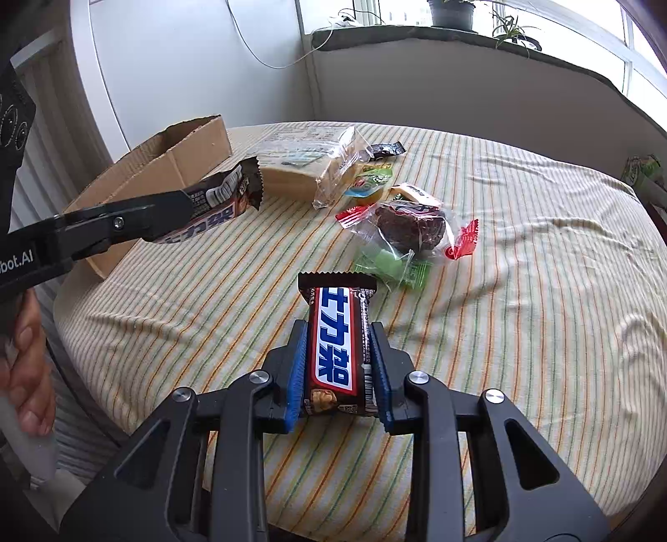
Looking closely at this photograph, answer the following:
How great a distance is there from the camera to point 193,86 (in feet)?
1.165

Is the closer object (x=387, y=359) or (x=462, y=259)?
(x=387, y=359)

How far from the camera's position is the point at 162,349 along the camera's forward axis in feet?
0.422

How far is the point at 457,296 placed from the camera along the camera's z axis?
0.134 meters

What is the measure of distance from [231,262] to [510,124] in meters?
0.758

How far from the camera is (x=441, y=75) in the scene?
19.99 inches

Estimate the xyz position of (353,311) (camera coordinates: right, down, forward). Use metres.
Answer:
(0.009, 0.022, 0.115)

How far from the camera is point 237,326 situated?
13.8 centimetres

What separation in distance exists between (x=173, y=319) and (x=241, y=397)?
11.2 centimetres

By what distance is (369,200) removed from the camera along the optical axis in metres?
0.186

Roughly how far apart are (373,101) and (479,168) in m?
0.574

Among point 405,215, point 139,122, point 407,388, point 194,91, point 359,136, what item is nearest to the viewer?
point 407,388

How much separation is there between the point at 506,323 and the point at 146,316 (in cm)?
23.4

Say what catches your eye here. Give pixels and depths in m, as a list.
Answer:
- cardboard box (166, 159): 0.220 m

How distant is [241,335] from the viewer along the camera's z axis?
0.438ft

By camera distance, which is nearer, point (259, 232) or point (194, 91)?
point (259, 232)

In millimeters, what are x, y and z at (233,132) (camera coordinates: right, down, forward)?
(-183, -238, 397)

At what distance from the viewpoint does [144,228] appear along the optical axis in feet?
0.289
